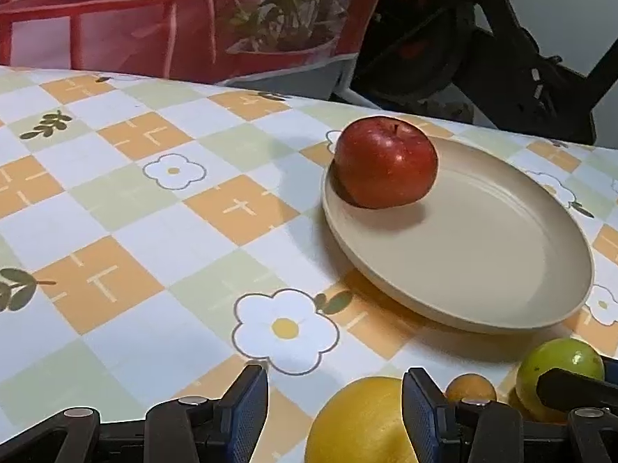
Suppose you list the objects from nearest to farthest relative to the camera. Is the exercise bike located at (421, 44) listed earlier than the red apple located at (387, 160)? no
Which has less clearance from the photo's bottom edge, the red apple located at (387, 160) or the yellow lemon located at (360, 461)? the yellow lemon
With y measured downward from the top of the image, whose center has the lower y number, the exercise bike located at (421, 44) or the yellow lemon located at (360, 461)? the exercise bike
Was the camera aimed too far right to have the beige plate located at (488, 254) centred? no
Where would you grab the beige plate located at (488, 254), its right or left side, to pull it out toward the nearest side edge of the image? right
